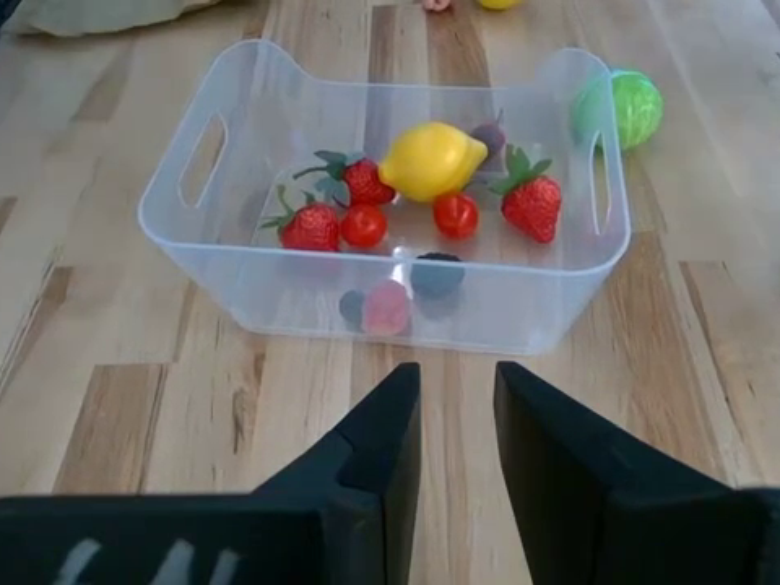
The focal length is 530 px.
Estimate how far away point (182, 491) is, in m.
0.232
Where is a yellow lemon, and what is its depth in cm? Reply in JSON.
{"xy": [434, 156], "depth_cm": 27.6}
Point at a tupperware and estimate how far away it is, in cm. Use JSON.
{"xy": [283, 114], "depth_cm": 33.2}
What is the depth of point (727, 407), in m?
0.246
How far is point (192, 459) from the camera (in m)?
0.240
